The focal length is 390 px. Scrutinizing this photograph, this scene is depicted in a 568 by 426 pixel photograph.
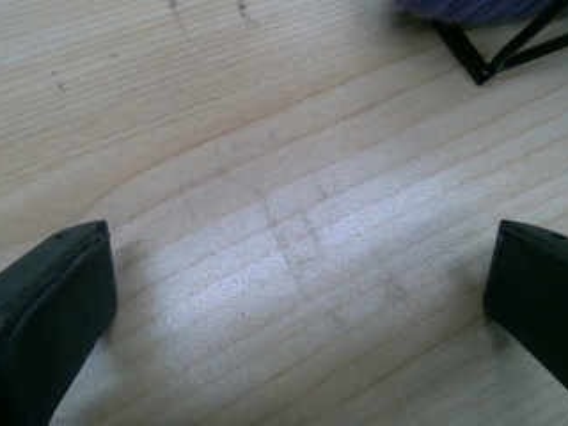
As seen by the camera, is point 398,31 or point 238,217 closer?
point 238,217

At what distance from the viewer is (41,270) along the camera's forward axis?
0.06 metres

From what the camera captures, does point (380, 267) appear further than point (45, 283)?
Yes

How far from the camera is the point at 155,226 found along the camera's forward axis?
0.343ft

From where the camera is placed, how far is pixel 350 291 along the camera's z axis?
3.99 inches

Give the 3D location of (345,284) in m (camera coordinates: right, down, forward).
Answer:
(0.016, 0.019, 0.102)

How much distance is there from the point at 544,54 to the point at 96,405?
0.539ft

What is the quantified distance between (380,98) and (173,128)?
64 millimetres

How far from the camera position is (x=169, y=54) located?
0.12m

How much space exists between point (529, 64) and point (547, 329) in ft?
0.30

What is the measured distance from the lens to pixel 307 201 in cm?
10.9

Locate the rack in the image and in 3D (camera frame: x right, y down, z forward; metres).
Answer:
(506, 52), at (0.064, -0.046, 0.115)

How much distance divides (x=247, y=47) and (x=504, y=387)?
0.391 feet

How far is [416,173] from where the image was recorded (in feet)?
0.37

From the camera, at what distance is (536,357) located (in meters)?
0.08

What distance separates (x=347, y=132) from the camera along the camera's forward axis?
0.12 meters

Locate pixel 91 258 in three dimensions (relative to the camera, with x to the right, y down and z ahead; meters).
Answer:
(-0.038, 0.009, 0.073)
